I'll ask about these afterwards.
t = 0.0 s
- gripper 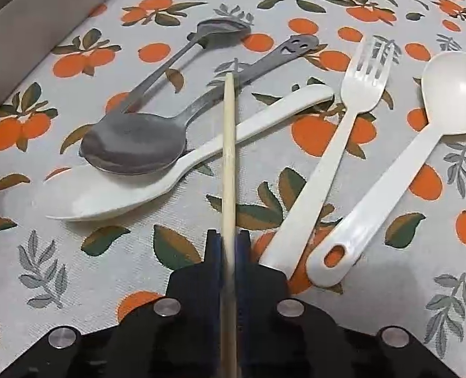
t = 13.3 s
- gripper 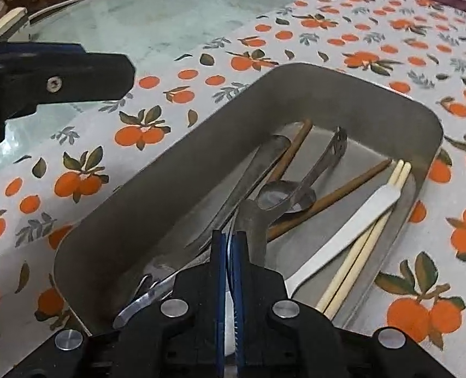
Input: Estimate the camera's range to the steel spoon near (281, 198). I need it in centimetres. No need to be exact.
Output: approx. 20cm
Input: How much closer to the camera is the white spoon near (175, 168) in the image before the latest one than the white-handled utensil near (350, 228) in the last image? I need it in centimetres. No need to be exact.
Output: 3cm
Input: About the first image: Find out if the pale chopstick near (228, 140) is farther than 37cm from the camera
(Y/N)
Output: N
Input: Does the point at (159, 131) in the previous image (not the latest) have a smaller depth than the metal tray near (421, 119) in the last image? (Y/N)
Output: Y
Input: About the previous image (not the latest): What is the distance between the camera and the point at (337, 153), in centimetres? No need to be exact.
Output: approx. 15cm
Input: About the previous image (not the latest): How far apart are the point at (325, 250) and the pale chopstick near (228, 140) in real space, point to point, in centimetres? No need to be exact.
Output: approx. 7cm
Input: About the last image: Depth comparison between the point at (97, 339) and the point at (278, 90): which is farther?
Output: the point at (278, 90)
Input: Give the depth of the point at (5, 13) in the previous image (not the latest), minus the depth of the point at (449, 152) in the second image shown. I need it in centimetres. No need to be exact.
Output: -7cm
